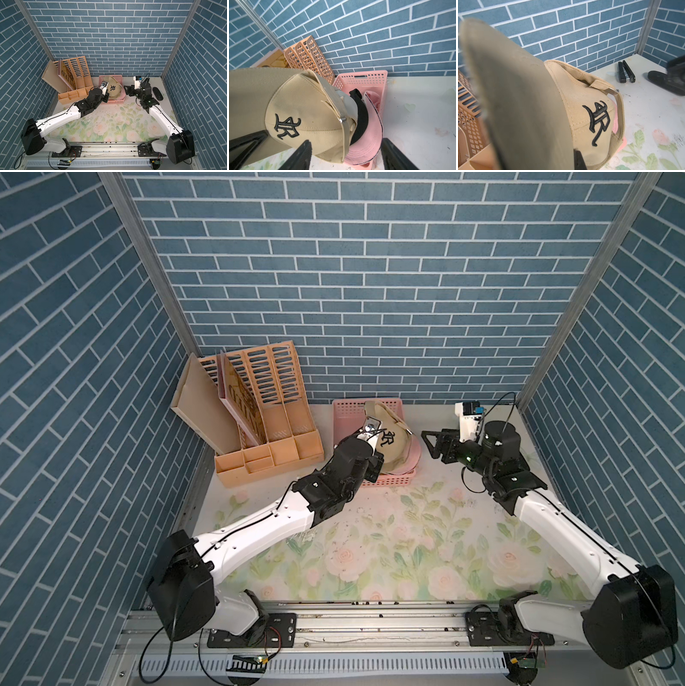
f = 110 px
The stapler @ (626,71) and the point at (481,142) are 66.2 cm apart.
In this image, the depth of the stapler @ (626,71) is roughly 53.4 cm.
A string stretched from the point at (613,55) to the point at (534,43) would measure 45.1 cm.
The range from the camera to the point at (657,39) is 57.5 cm.
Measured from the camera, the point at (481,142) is 36.6 cm away.
